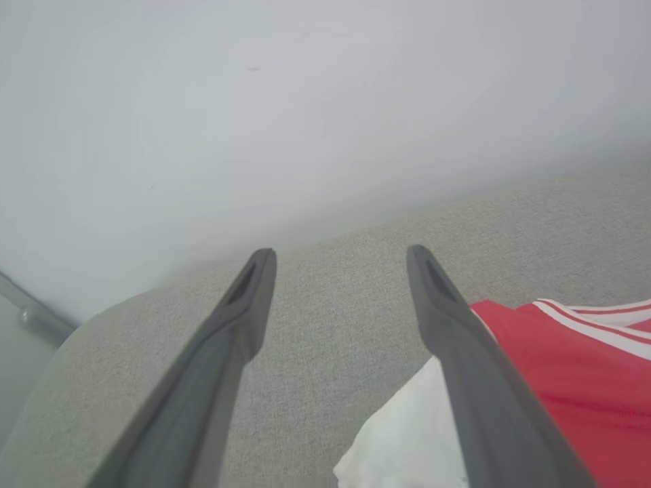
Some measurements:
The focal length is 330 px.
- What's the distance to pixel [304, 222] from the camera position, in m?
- About 0.586 m.
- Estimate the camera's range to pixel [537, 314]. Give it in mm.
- Somewhere near 236 mm.
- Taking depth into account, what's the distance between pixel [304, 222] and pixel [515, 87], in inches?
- I get 15.6 in.
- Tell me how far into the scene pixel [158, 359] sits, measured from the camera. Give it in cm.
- Estimated at 32.4 cm.
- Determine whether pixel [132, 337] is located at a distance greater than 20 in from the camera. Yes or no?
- No
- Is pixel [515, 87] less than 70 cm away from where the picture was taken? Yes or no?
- Yes
